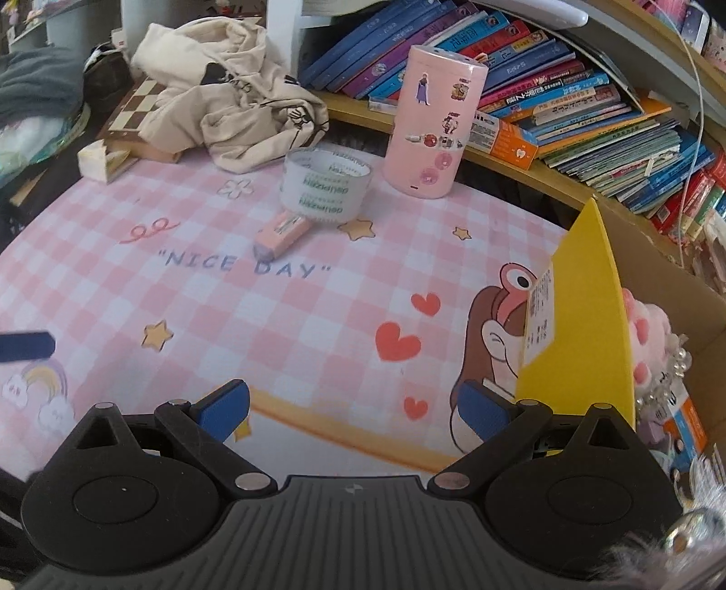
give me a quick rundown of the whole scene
A black gripper with blue pads is over a table with a pink and white checked cover printed with hearts, stars and a cartoon character. Toward the back are a roll of tape, a small pink item, a pink cylinder with stickers and a crumpled beige cloth, with a shelf of books behind them. An open box with a yellow flap holding assorted trinkets is on the right.
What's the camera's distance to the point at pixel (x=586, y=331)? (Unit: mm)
162
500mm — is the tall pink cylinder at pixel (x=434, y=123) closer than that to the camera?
yes
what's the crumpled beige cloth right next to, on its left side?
a brown and cream checkered board or box
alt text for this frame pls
A gripper's view of a pink checked tabletop with a roll of tape, a pink cylinder and a beige cloth, with shelved books behind.
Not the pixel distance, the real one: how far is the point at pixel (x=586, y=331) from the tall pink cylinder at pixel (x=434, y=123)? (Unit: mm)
243
